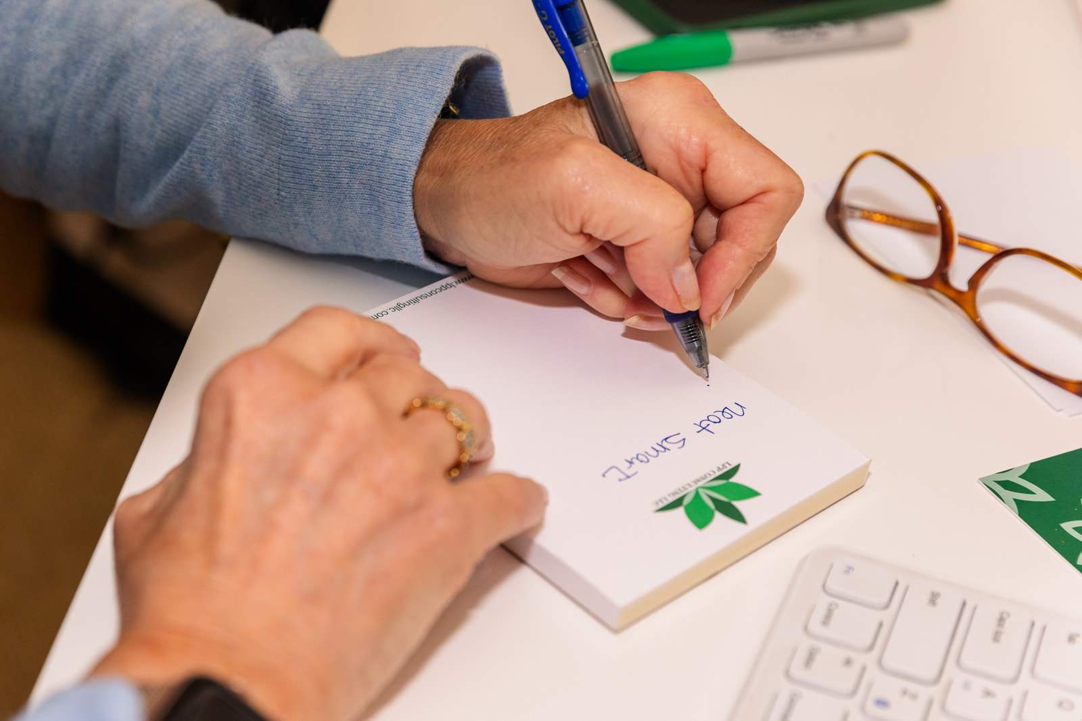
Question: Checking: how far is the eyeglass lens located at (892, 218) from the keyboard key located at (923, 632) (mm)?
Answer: 196 millimetres

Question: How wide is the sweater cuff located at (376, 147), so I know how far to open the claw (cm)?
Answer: 8.8 centimetres

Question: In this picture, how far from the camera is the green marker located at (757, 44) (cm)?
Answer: 54.7 centimetres

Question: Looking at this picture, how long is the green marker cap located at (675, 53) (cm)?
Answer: 5.4 centimetres

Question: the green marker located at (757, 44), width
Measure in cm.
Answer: 1.4 centimetres

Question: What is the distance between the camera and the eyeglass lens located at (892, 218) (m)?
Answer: 0.473 metres

